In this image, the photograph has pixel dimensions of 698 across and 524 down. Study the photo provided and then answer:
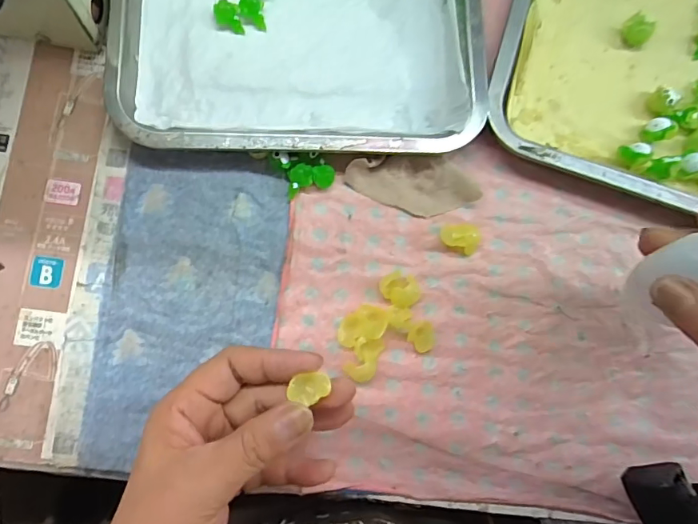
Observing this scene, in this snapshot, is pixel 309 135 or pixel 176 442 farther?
pixel 309 135

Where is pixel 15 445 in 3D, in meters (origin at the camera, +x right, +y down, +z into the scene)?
(-0.213, 0.117, 0.287)

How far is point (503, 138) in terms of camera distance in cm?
34.9

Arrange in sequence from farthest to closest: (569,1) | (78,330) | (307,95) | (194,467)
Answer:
(569,1) → (307,95) → (78,330) → (194,467)

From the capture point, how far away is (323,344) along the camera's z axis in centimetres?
33.0

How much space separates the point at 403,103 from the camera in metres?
0.350

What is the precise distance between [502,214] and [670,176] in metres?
0.121

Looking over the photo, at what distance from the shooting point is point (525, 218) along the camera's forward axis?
0.371 m

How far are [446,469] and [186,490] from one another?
191 mm

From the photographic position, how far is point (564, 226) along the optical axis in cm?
37.4

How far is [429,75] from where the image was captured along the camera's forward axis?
1.168 ft

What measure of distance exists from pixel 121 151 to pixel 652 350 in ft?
1.313

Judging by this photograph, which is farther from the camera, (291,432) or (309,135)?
(309,135)

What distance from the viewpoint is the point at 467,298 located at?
1.162ft

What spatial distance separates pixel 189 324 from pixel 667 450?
1.096 ft

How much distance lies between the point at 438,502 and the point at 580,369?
0.135 m

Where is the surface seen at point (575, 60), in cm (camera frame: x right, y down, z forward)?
(17.0, -15.5, 38.2)

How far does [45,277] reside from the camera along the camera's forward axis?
29.8cm

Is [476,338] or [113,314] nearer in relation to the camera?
[113,314]

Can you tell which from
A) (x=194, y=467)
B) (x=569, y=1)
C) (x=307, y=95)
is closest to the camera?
(x=194, y=467)

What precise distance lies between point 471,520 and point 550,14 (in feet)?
1.282

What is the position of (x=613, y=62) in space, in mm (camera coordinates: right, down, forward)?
(201, -154, 389)

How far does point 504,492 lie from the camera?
1.149ft
